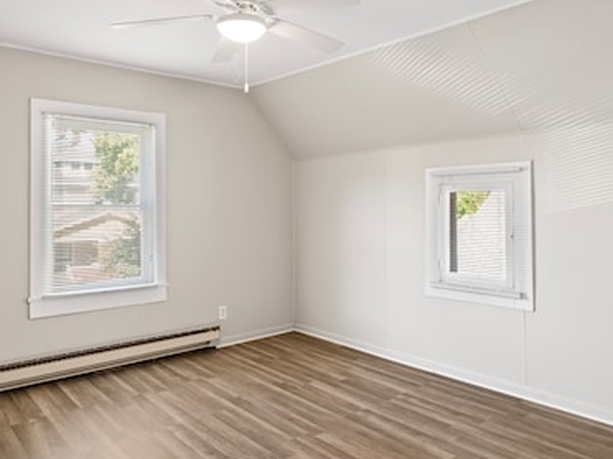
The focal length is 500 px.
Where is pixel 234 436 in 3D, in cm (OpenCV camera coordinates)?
(-45, 129, 310)

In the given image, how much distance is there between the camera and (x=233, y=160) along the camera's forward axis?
5163mm

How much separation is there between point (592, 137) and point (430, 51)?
4.02ft

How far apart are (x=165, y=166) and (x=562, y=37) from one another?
10.8ft

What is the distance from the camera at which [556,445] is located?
303cm

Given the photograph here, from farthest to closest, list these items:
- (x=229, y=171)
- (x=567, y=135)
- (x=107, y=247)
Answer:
1. (x=229, y=171)
2. (x=107, y=247)
3. (x=567, y=135)

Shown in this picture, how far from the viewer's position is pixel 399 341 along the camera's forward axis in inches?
184

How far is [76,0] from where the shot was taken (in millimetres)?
2908

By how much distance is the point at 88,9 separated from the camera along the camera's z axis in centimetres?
303

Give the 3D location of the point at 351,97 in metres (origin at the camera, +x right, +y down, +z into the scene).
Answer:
(0.39, -1.15, 4.41)

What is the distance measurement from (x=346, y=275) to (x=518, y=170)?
1990mm

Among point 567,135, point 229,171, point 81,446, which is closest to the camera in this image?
point 81,446

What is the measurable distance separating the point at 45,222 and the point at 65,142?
26.9 inches

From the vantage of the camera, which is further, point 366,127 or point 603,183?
point 366,127

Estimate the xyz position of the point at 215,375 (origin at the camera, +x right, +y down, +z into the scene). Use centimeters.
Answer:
(-78, 124, 420)

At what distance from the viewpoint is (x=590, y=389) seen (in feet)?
11.3

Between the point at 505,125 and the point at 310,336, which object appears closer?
the point at 505,125

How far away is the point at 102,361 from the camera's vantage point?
13.8 feet

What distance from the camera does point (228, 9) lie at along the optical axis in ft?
8.76

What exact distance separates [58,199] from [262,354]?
2291mm

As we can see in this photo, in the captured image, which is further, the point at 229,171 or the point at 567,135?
the point at 229,171

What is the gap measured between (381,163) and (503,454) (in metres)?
2.73

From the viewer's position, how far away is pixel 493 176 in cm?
400
